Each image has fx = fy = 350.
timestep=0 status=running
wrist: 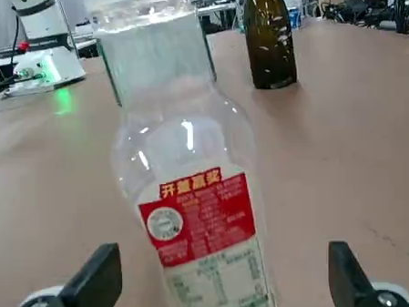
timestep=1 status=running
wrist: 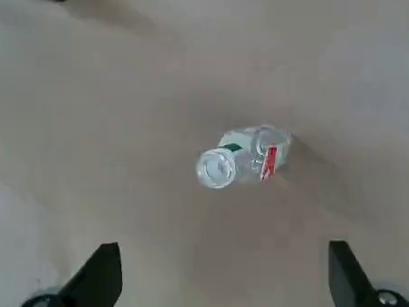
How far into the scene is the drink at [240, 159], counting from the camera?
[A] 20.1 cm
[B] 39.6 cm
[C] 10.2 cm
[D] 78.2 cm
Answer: [B]
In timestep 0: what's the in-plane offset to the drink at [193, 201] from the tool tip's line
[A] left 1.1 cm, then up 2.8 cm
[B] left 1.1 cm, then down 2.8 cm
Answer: [A]
